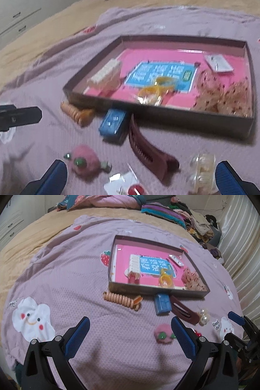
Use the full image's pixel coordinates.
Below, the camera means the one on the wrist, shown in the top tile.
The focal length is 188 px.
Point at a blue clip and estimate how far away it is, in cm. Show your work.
Location: (114, 123)
Edges: (110, 143), (117, 109)
Span in the image = √((117 − 110)² + (143 − 109)²) = 35 px
Real span ≈ 5.0 cm
Distance from the camera = focal length × real span ÷ span in the image = 188 × 5.0 ÷ 35 = 26.9 cm
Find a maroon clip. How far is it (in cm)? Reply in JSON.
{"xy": [149, 152], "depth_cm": 21.4}
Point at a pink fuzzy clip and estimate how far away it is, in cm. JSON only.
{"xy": [85, 158], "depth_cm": 21.4}
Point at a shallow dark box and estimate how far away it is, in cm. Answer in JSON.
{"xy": [173, 114], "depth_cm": 23.5}
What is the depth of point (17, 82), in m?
0.46
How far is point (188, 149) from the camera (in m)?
0.23
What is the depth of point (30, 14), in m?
1.89
